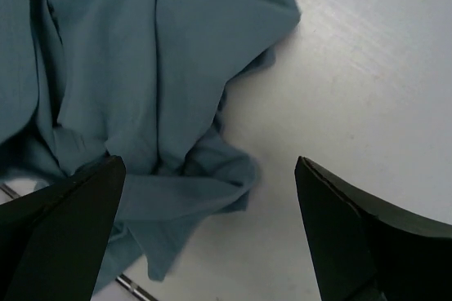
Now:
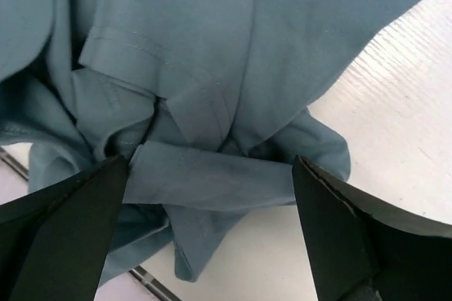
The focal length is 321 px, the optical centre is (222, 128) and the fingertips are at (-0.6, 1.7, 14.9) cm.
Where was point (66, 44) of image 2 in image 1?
[48, 111]
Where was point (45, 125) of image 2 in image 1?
[38, 167]
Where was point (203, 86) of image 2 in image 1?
[133, 129]
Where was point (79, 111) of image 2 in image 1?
[58, 155]
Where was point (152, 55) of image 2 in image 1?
[100, 113]
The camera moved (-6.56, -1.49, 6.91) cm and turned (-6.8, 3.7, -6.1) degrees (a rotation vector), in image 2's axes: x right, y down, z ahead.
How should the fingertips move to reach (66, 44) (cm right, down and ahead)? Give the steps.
Same point in image 1: (48, 111)
Lens distortion: small
Without the rotation = (48, 111) rotated by (6.8, -3.7, 6.1) degrees = (22, 50)
Parallax in x = 22 - 66 = -44 px
Pixels from centre = 22 - 222 = -200 px
Depth = (focal length * move right - pixels from centre * move ahead) / parallax = (321 * (-6.56) - (-200) * 6.91) / (-44) = (-2105.76 - (-1382)) / (-44) = -723.76 / (-44) = 16.4 cm
Right of the camera = (x - centre x) * depth / focal length = (66 - 222) * 16.4 / 321 = -8.0 cm
Down from the camera = (y - centre y) * depth / focal length = (44 - 128) * 16.4 / 321 = -4.3 cm
Offset = (right, down, depth) - fingertips = (-8.0, -4.3, 16.4) - (-0.6, 1.7, 14.9) = (-7.4, -6.0, 1.5) cm
Between the fingers? no
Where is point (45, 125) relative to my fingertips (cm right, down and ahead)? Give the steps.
Same point in image 1: (38, 167)
Lens distortion: small
Without the rotation = (38, 167) rotated by (6.8, -3.7, 6.1) degrees = (9, 108)
Parallax in x = 9 - 45 = -36 px
Pixels from centre = 9 - 222 = -213 px
Depth = (focal length * move right - pixels from centre * move ahead) / parallax = (321 * (-6.56) - (-213) * 6.91) / (-36) = (-2105.76 - (-1471.83)) / (-36) = -633.93 / (-36) = 17.6 cm
Right of the camera = (x - centre x) * depth / focal length = (45 - 222) * 17.6 / 321 = -9.7 cm
Down from the camera = (y - centre y) * depth / focal length = (125 - 128) * 17.6 / 321 = -0.2 cm
Offset = (right, down, depth) - fingertips = (-9.7, -0.2, 17.6) - (-0.6, 1.7, 14.9) = (-9.1, -1.9, 2.7) cm
Between the fingers? no
